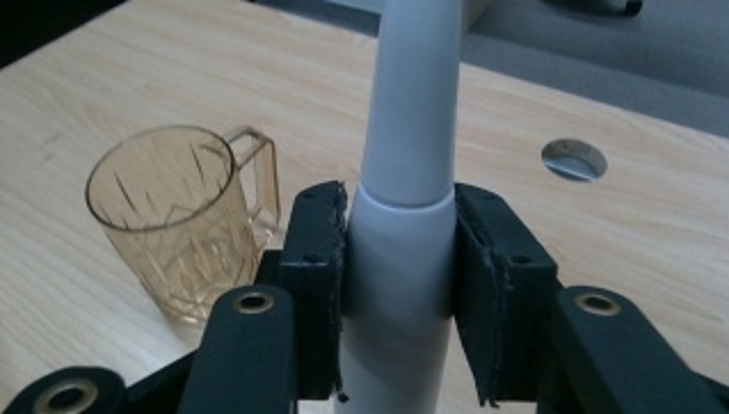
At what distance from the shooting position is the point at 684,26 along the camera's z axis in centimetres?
156.2

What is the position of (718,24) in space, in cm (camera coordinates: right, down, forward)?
(111.7, -57.8, 156.9)

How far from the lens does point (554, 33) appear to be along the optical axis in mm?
1557

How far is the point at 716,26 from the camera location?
1.56m

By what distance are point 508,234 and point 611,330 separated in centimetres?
2.3

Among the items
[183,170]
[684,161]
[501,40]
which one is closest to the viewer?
[183,170]

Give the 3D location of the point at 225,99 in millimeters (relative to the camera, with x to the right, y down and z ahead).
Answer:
(-131, -101, 459)

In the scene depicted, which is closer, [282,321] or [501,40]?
[282,321]

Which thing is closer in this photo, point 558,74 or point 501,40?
point 558,74

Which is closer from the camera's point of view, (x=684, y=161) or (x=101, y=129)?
(x=684, y=161)

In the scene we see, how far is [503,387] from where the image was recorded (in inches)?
3.09

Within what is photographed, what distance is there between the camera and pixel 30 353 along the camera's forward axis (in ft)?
0.98

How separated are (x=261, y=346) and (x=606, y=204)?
1.178ft

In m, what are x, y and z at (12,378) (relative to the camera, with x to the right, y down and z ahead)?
(-0.207, 0.101, 0.288)

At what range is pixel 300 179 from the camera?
0.39 metres

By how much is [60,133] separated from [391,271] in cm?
45.1

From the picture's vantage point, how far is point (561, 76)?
4.616ft

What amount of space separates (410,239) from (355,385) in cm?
3.7

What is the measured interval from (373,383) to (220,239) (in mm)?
183

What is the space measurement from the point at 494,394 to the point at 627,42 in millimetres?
1717

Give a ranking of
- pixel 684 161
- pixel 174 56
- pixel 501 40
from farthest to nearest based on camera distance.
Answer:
1. pixel 501 40
2. pixel 174 56
3. pixel 684 161

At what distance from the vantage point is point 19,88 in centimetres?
48.2

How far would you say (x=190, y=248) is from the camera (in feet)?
0.82
